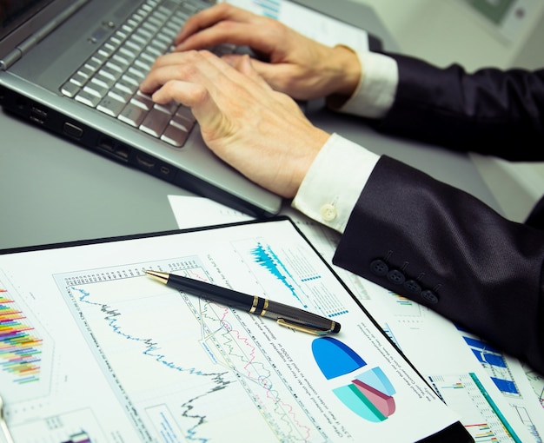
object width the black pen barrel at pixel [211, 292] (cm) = 1.0
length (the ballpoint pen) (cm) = 13.6
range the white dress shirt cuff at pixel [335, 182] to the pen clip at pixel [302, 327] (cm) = 14.5
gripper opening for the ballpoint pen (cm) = 1.1
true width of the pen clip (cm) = 0.5
